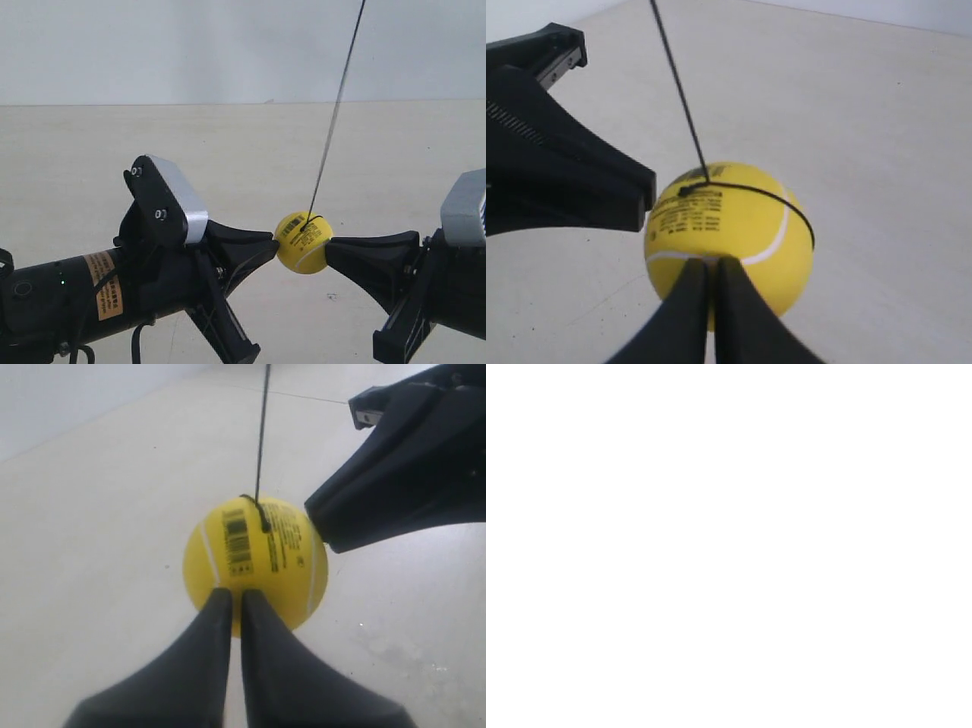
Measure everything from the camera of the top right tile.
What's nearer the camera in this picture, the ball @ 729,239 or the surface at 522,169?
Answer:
The ball @ 729,239.
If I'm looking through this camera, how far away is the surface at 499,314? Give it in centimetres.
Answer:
About 32.4 cm.
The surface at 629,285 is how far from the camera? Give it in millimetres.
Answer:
About 325 mm.
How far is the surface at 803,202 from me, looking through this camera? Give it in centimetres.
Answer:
About 36.4 cm.
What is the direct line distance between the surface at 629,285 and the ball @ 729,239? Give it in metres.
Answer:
About 0.233 m.
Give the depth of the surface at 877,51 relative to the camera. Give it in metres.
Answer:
About 0.554 m.
